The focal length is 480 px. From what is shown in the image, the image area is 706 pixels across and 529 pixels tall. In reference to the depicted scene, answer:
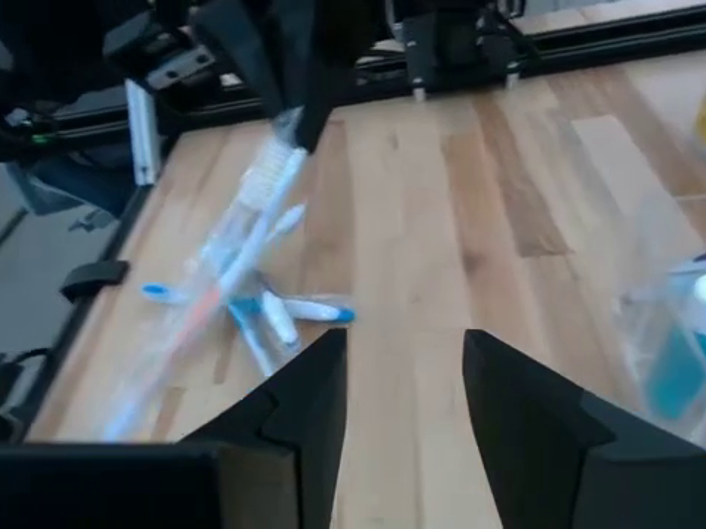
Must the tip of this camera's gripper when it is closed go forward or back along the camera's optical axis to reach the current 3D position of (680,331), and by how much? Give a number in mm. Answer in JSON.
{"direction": "forward", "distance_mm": 114}

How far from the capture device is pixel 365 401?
0.308 m

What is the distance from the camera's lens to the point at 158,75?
25.5 cm

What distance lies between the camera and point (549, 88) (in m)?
0.532

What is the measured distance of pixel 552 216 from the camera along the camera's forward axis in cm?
39.2

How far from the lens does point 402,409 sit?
11.81 inches

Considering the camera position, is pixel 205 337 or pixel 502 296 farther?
pixel 205 337

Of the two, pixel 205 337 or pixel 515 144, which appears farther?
pixel 515 144

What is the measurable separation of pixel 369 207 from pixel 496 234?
4.66 inches

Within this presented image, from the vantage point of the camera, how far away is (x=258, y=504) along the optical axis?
4.5 cm

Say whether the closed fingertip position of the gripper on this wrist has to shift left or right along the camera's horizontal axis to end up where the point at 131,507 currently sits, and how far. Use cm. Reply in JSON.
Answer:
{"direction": "left", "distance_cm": 2.9}

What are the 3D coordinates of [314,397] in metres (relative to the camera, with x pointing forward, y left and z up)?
(0.071, 0.006, -0.020)

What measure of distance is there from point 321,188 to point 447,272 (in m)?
0.173

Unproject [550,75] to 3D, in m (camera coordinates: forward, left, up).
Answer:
(0.551, -0.231, 0.220)

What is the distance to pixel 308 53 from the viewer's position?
203 mm

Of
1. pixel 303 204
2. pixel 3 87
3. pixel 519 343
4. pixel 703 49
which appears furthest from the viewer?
pixel 3 87

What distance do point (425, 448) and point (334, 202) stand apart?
0.837 ft

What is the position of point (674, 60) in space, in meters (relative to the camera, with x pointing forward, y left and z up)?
(0.523, -0.359, 0.227)

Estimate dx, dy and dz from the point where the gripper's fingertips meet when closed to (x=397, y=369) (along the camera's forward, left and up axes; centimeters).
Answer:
(21.1, -1.8, -5.2)

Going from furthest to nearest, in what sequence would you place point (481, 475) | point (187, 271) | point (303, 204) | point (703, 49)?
point (703, 49) > point (303, 204) > point (187, 271) > point (481, 475)

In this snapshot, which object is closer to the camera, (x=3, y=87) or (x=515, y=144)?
(x=515, y=144)

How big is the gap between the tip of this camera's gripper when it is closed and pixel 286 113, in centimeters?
13.0

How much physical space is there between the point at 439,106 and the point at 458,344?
0.327 meters

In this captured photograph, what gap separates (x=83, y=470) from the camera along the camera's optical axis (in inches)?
1.41

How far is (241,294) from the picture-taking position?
1.242 feet

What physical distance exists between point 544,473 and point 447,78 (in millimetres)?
545

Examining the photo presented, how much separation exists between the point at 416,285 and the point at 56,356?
29.6 centimetres
